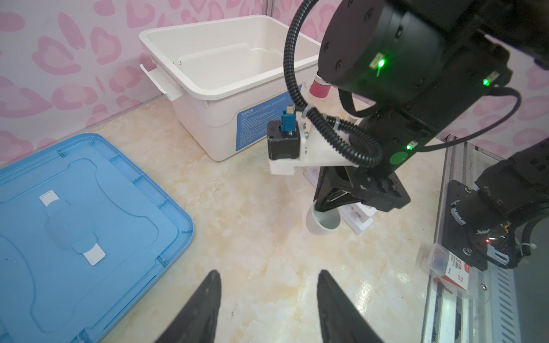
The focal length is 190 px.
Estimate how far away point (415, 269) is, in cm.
33.7
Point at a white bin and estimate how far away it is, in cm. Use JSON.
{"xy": [218, 74], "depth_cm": 49.9}
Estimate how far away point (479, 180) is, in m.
0.34
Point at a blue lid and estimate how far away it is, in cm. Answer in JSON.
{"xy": [96, 231], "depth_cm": 30.2}
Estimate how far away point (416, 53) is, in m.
0.11
